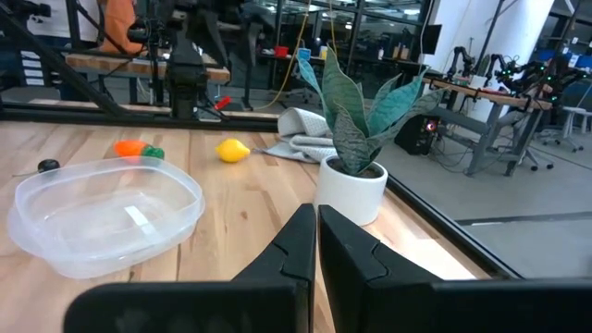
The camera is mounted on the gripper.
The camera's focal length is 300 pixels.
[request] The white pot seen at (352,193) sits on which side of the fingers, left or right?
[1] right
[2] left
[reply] 1
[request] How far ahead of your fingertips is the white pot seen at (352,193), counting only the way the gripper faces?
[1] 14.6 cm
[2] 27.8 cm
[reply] 2
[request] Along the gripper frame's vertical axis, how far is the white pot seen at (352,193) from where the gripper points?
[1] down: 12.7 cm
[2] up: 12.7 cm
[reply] 1
